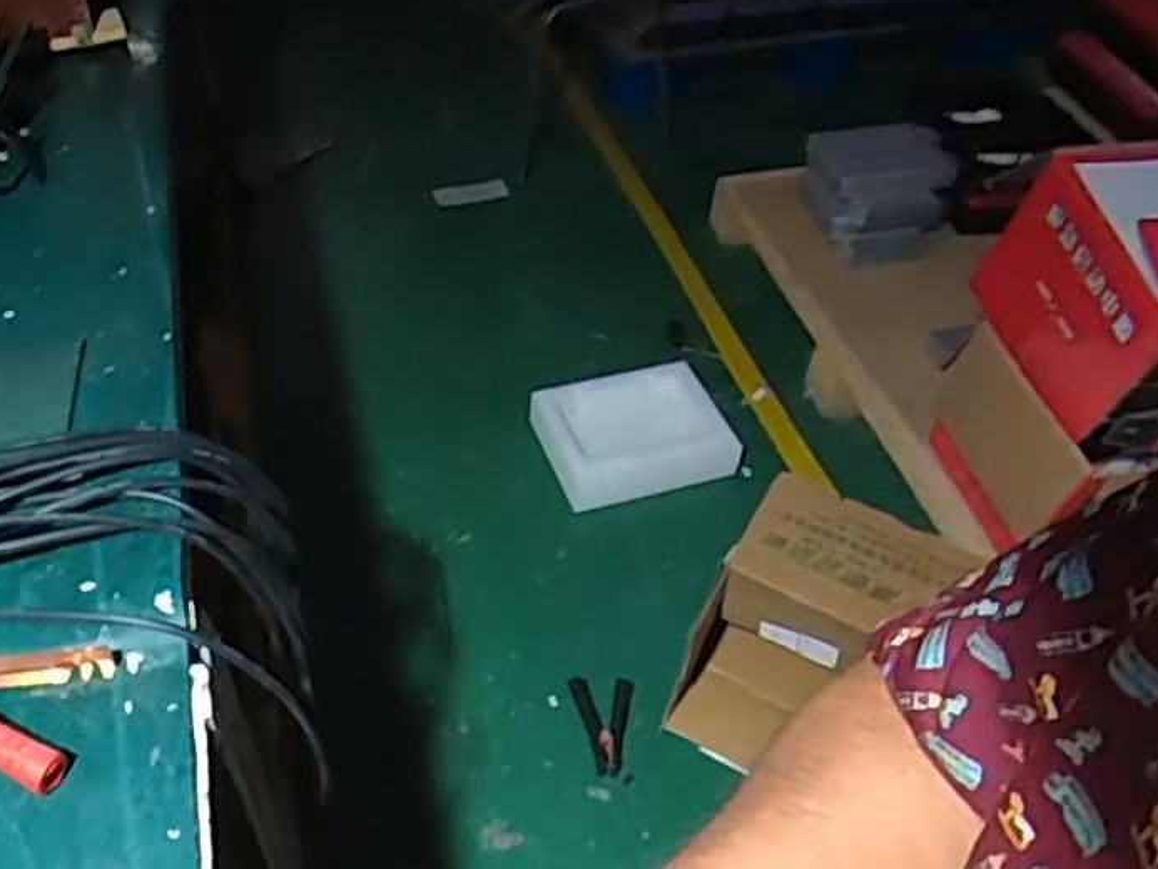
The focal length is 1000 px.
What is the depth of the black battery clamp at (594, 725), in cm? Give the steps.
Opposite edges: (616, 679), (615, 776)
Physical span ≈ 13.4 cm
Span in pixels = sqrt((616 - 615)^2 + (776 - 679)^2) = 97 px
Distance from the camera = focal length * physical span / span in pixels = 1000 * 13.4 / 97 = 138.1 cm
